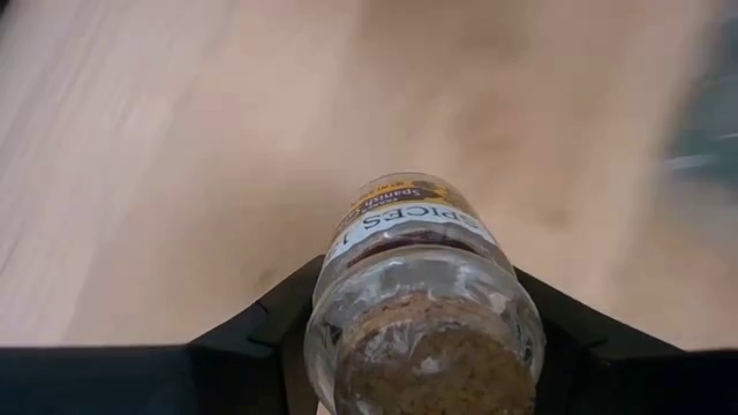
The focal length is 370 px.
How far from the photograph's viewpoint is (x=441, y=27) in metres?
0.178

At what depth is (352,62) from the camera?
0.166m

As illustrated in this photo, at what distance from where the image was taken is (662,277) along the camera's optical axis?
21.8 cm

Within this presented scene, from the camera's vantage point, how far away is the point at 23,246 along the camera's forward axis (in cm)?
13.2

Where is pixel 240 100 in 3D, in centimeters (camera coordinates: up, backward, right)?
(4.5, -15.3, -5.4)

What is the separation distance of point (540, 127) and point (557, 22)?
58 millimetres

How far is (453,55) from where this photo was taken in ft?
0.589

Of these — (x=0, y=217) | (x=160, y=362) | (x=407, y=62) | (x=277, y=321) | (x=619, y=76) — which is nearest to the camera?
(x=160, y=362)

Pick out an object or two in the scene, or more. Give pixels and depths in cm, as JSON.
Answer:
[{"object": "small round tan-lidded jar", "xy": [421, 311], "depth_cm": 5.2}, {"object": "cork lid", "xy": [418, 369], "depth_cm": 5.1}]

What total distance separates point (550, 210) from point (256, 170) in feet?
0.486

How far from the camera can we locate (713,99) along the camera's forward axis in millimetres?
226

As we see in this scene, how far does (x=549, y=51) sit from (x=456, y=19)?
5.5cm

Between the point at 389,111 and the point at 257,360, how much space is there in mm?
139

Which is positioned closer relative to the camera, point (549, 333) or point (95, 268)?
point (549, 333)

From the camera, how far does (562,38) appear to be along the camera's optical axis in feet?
0.647

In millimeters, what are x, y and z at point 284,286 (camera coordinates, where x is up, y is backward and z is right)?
(-16, -82, -19)

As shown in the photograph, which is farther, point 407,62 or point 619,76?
point 619,76

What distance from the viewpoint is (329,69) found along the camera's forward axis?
163 mm
